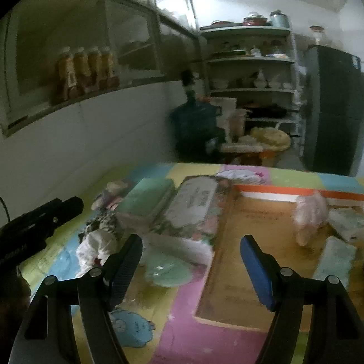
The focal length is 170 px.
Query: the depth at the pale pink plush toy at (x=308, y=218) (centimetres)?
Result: roughly 16.5 cm
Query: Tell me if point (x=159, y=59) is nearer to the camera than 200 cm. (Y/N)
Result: Y
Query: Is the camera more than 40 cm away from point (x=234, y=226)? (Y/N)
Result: N
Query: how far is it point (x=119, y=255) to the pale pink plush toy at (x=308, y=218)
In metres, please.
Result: roughly 0.205 m
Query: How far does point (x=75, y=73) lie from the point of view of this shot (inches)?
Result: roughly 14.6 in
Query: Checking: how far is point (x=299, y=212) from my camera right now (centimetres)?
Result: roughly 17.6 cm
